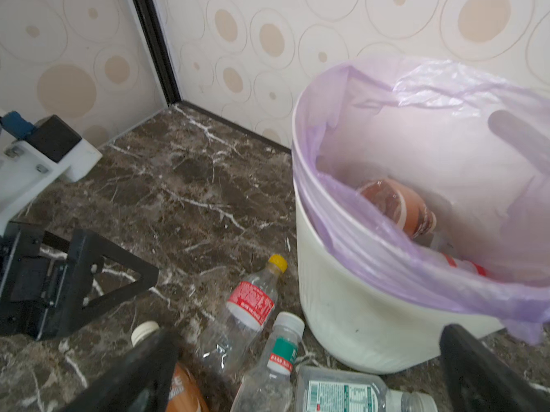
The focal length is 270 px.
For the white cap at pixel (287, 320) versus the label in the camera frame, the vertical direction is up.
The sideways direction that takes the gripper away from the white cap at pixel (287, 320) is right.
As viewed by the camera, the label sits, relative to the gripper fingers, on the right.
